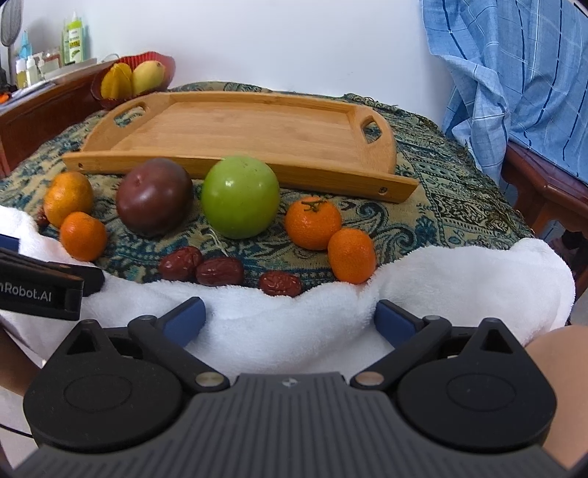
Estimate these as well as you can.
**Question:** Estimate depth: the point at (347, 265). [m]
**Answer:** Roughly 0.165 m from the viewpoint.

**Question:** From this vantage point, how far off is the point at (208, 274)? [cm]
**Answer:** The point at (208, 274) sits about 16.4 cm away.

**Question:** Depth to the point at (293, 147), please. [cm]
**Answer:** Estimated at 28.7 cm.

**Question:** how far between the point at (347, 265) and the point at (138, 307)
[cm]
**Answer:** Just about 12.4 cm.

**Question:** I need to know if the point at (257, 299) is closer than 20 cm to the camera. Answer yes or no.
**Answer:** yes

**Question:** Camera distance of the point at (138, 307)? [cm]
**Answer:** Depth: 12.8 cm.

